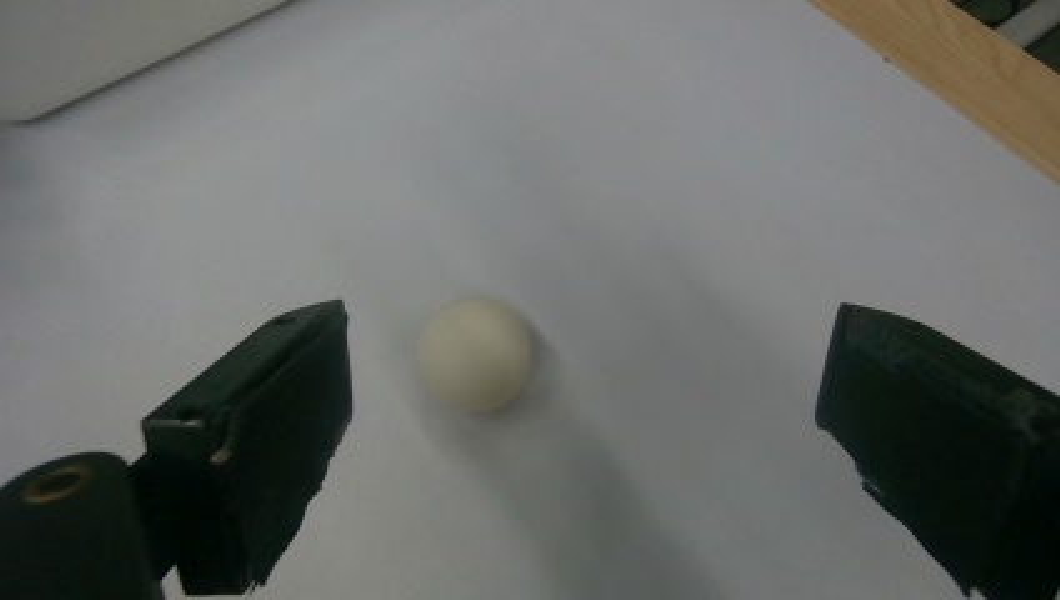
<question>Camera-to-ball at pixel column 476, row 353 range? A rough figure will do. Tell me briefly.</question>
<answer>Close to 175 millimetres.</answer>
<question>To pick up the ball at pixel column 476, row 353, how wide is it across? A rough figure will do. Tell me briefly.</question>
<answer>39 millimetres, roughly.</answer>
